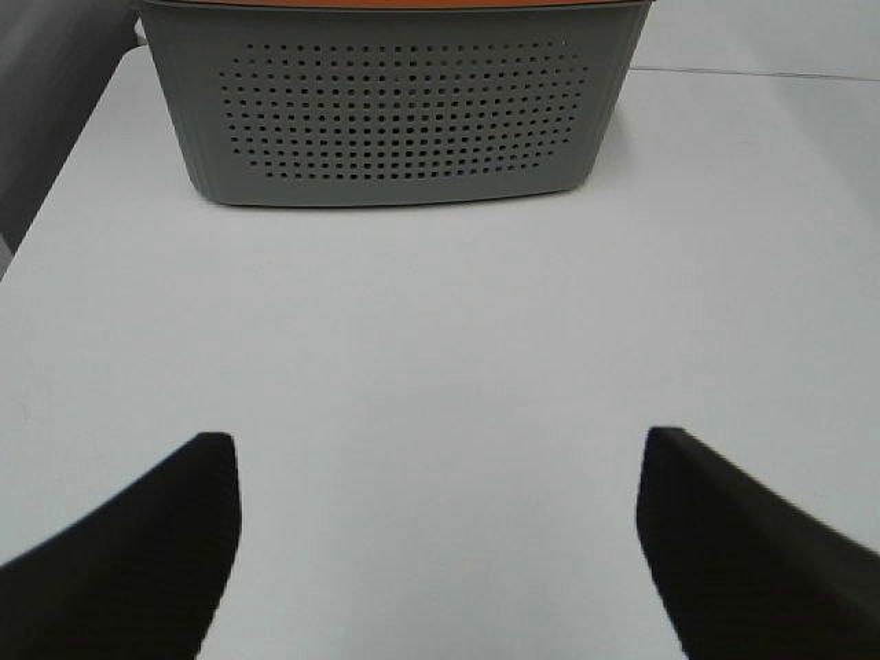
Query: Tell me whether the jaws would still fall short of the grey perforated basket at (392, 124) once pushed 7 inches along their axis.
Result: yep
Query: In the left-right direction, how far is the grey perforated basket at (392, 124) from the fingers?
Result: Looks like 2.6 centimeters to the left.
